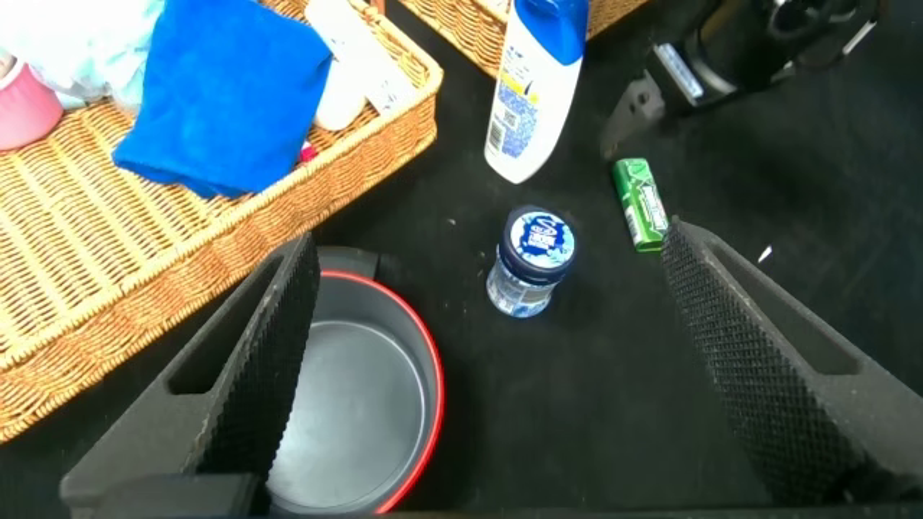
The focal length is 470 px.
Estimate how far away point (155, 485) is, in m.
0.06
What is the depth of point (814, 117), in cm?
46.4
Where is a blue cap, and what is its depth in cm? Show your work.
Position in the image: (537, 244)
Endpoints: (526, 280), (549, 213)
Span in pixels = √((549 - 526)² + (280 - 213)²) = 71 px
Real span ≈ 4.5 cm
Distance = focal length · real span / span in pixels = 470 · 4.5 / 71 = 29.8 cm
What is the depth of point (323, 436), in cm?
30.0
